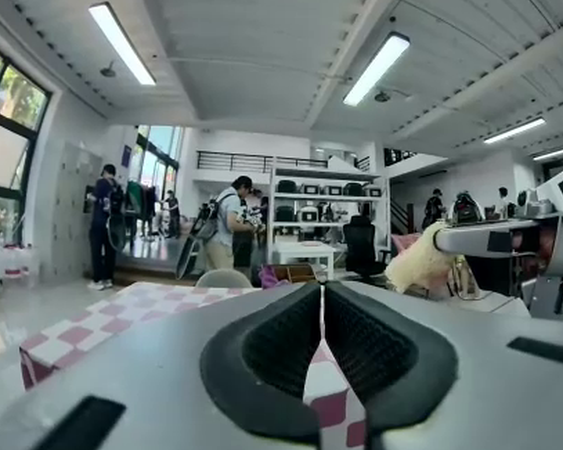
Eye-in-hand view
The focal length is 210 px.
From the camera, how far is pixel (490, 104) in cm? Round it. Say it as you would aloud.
one hundred ninety-two centimetres
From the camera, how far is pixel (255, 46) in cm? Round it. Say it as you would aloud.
one hundred seventy-six centimetres
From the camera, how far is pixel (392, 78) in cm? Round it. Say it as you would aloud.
one hundred ninety-eight centimetres
